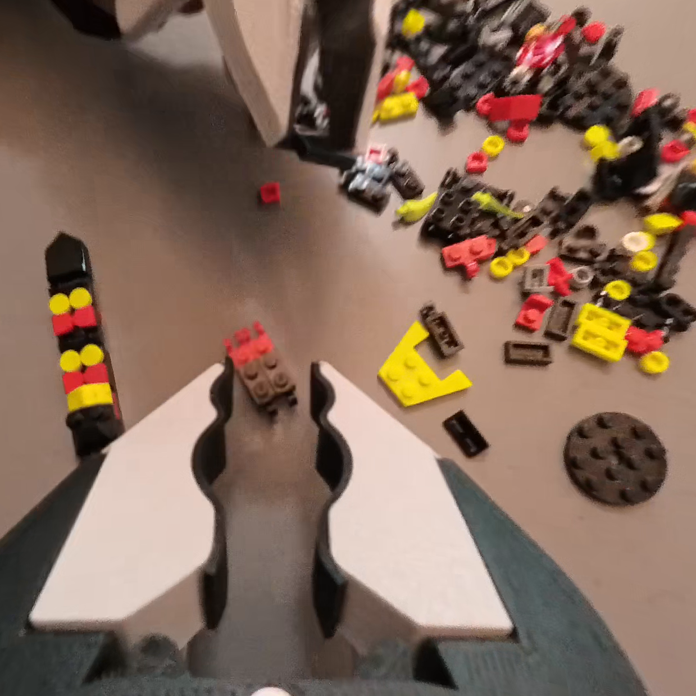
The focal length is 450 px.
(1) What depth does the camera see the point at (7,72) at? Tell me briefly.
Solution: 20.9 centimeters.
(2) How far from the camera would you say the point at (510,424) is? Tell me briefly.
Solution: Around 17.4 centimeters.
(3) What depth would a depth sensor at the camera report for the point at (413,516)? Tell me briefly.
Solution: Estimated at 7.9 centimeters.
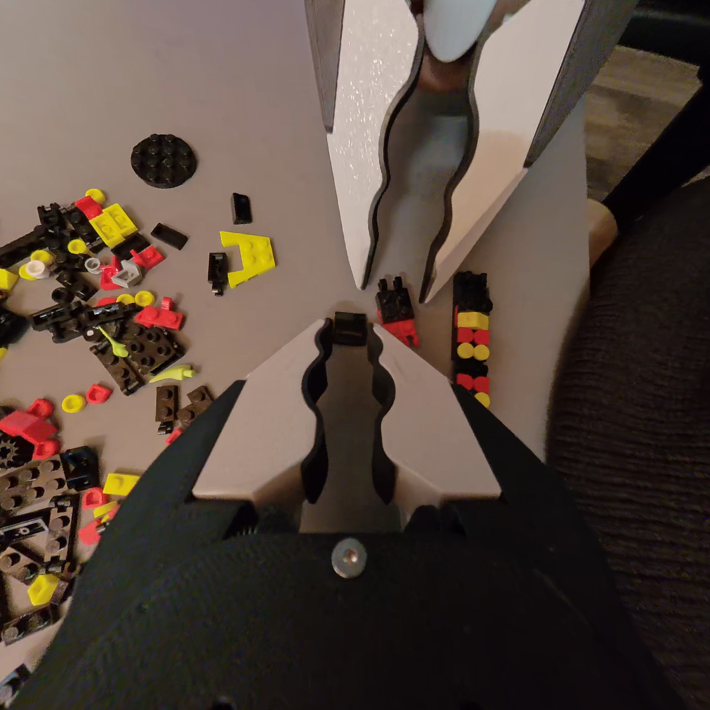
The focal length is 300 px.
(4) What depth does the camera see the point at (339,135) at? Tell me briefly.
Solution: 11.1 centimeters.
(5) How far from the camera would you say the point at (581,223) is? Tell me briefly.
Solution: Around 18.4 centimeters.
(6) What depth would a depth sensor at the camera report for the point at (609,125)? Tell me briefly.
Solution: Estimated at 117.9 centimeters.
